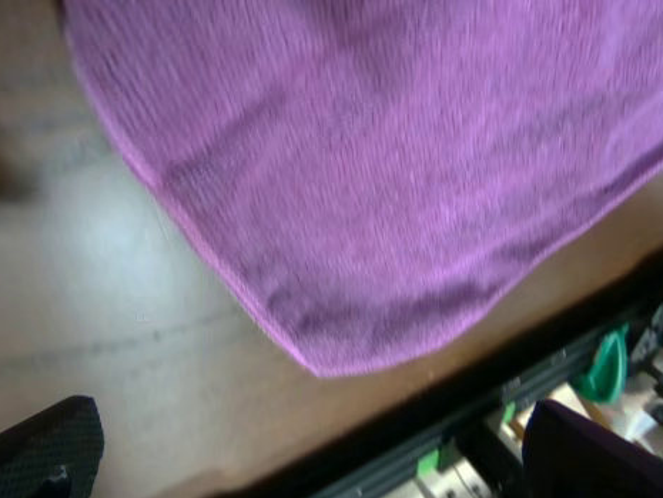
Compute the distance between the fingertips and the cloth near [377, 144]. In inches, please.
3.6

